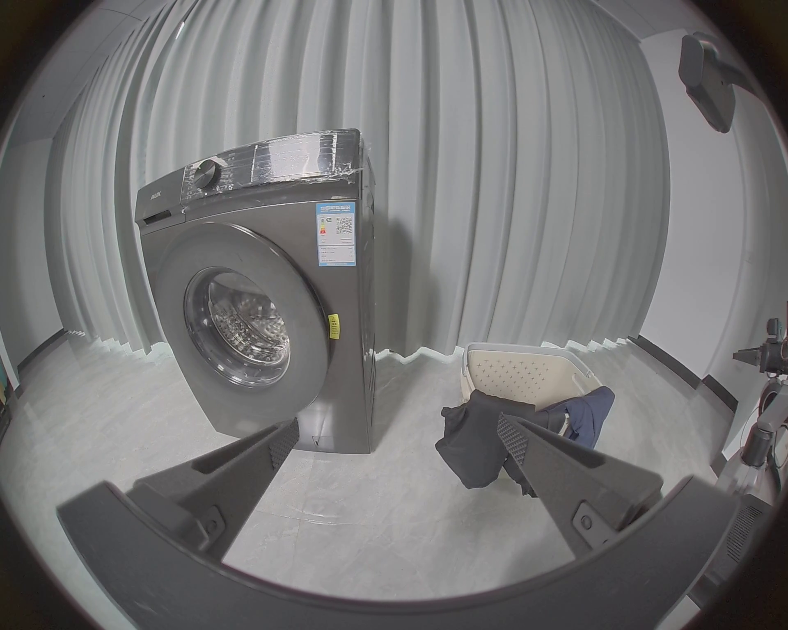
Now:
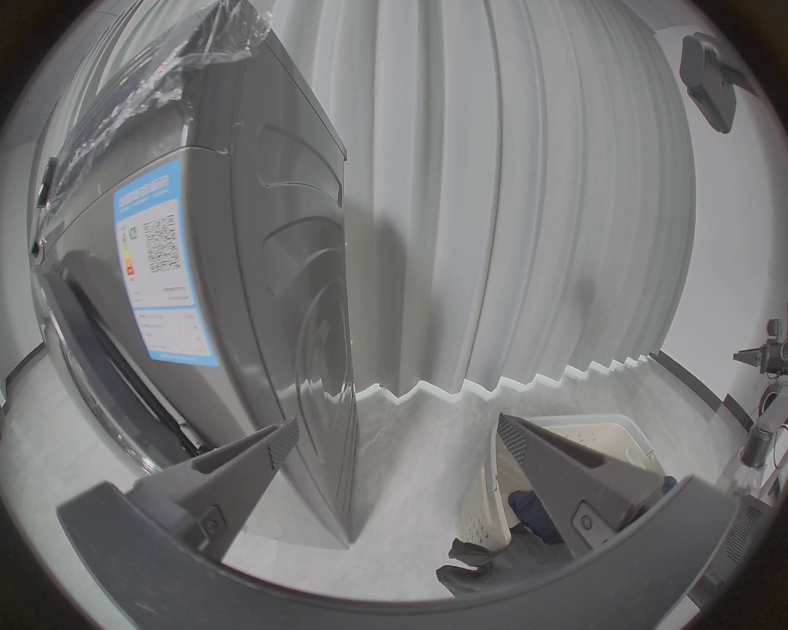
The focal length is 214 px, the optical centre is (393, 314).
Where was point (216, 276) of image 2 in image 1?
[361, 236]
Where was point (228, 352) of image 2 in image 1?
[360, 260]
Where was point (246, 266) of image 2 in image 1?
[363, 236]
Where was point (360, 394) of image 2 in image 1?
[377, 356]
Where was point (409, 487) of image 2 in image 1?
[414, 414]
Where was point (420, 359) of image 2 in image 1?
[422, 328]
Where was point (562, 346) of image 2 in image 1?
[537, 321]
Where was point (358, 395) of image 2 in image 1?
[377, 356]
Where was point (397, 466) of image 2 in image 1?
[405, 402]
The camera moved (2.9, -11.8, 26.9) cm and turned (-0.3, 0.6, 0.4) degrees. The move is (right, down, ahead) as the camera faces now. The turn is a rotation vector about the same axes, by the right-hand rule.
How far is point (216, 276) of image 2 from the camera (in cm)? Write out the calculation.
In image 1: (361, 236)
Lens distortion: too large to triangulate
Estimated depth ≈ 8.8 cm
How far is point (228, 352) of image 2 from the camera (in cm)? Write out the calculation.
In image 1: (360, 260)
Lens distortion: too large to triangulate
Estimated depth ≈ 10.0 cm
